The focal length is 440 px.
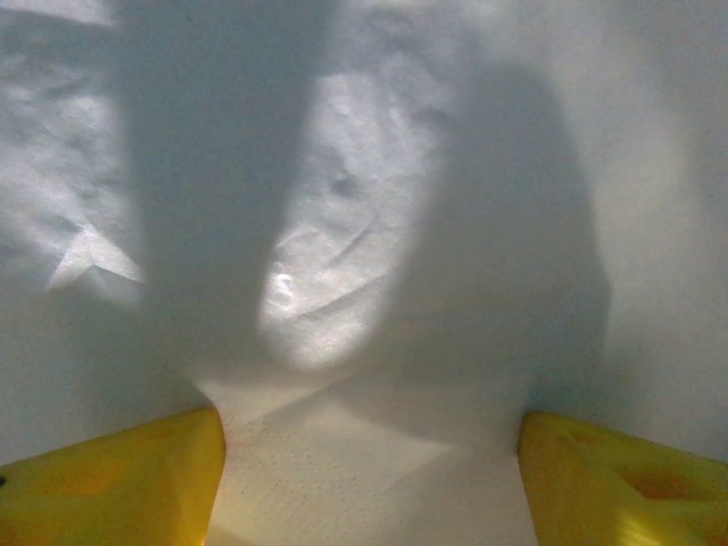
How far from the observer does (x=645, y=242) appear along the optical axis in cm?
7.2

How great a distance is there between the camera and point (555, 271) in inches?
2.91

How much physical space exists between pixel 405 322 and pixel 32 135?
0.216ft

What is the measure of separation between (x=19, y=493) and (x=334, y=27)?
7.8 cm

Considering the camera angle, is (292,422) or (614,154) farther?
(292,422)

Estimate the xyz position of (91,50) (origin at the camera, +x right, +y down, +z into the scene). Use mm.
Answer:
(-39, -32, 63)

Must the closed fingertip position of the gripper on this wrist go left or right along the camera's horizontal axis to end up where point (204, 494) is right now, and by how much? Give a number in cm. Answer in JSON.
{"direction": "left", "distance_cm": 3.1}

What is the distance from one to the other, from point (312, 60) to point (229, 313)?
0.143ft

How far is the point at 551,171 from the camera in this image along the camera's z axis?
0.068 meters

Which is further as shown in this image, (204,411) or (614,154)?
(204,411)

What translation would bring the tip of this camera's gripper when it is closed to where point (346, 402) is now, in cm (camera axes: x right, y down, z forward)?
(-0.5, -0.9, -0.7)

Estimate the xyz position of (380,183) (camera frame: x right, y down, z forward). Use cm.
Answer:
(0.3, -1.4, 7.0)

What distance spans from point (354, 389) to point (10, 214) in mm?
65

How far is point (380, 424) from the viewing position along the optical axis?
0.088 metres

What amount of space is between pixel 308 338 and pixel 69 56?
5.7 cm

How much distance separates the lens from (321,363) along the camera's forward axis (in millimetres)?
82

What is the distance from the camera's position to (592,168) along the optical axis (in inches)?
2.69

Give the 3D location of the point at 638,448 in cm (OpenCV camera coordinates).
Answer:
(4.5, 2.9, 7.2)

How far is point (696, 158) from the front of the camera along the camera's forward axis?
0.222 ft

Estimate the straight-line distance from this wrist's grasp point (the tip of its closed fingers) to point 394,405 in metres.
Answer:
0.012

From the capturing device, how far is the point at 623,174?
6.9 centimetres

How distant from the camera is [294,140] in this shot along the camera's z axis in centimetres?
6.6
